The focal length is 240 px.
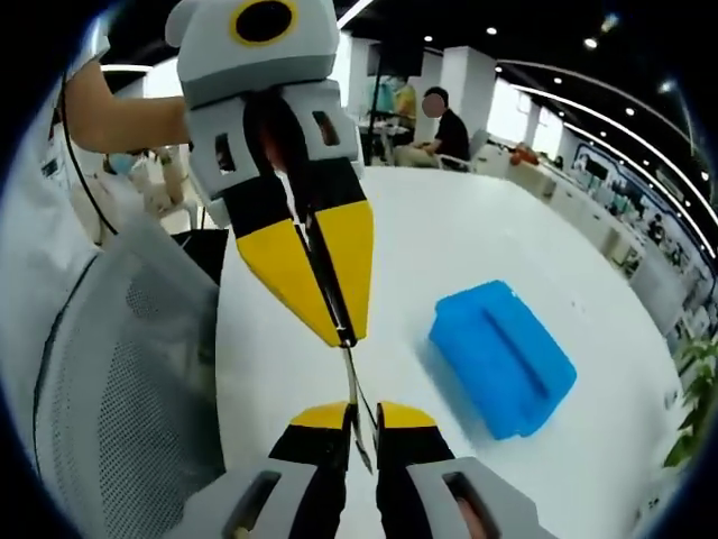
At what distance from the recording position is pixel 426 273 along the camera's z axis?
13.82 inches

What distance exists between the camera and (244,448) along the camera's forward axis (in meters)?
0.159

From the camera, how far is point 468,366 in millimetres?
206

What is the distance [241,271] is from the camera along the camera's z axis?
321 mm

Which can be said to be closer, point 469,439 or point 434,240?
point 469,439

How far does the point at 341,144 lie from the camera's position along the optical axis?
0.083 m

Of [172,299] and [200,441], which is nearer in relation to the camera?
[200,441]

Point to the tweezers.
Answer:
[356,405]

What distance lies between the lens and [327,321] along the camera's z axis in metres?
0.078

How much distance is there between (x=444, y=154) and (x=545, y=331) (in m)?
1.927

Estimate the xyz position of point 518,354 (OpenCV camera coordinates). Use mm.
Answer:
(202, 87, 248)

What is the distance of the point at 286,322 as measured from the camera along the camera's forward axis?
0.266 m

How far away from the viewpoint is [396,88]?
1.268m

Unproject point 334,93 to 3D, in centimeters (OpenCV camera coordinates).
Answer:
(-1.3, -9.0, 8.3)

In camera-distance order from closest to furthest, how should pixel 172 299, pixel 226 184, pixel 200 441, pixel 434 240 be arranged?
pixel 226 184 < pixel 200 441 < pixel 172 299 < pixel 434 240

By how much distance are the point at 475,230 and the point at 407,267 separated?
0.761ft

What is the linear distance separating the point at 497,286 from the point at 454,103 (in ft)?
13.675

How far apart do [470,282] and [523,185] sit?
3097 millimetres
